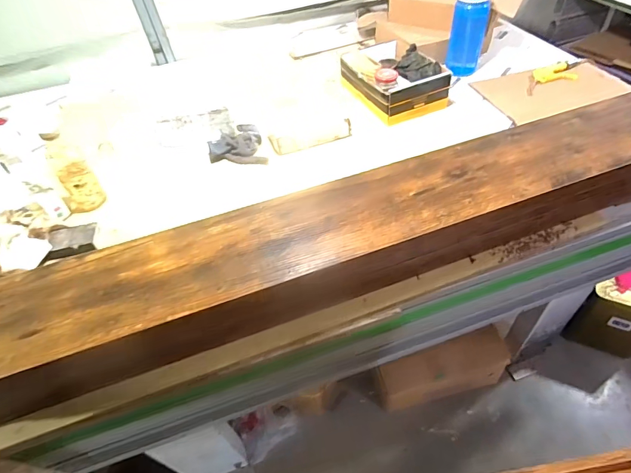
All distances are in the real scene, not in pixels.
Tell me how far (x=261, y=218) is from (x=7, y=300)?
0.423 m

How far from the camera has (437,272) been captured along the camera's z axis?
729 millimetres

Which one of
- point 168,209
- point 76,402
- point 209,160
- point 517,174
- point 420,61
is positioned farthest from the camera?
point 420,61

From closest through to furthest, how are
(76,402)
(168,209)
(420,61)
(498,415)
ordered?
(76,402)
(168,209)
(420,61)
(498,415)

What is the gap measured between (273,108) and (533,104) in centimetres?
83.5

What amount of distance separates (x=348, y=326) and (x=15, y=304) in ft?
1.785

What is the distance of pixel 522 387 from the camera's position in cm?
142.9

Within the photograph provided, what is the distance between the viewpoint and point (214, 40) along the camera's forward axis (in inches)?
64.53

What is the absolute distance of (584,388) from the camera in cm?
143.9

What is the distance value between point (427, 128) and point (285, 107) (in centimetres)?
46.1

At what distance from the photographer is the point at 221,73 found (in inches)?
58.90

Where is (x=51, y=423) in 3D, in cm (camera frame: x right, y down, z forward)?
(-41.1, 29.3, 60.2)

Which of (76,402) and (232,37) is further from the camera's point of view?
(232,37)

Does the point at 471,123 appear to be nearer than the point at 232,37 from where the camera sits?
Yes

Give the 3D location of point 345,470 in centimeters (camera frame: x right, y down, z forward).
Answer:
(11.6, 89.0, 141.0)

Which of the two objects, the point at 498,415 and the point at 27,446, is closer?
the point at 27,446

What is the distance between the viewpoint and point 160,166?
1067 millimetres

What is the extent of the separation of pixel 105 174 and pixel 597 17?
247.0 centimetres

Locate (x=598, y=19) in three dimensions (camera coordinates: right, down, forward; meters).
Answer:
(1.503, -1.148, 2.006)

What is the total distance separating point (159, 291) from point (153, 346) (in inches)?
3.44

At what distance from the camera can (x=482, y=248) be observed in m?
0.740

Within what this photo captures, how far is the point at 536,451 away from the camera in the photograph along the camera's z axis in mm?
1326

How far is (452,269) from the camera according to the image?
2.418ft
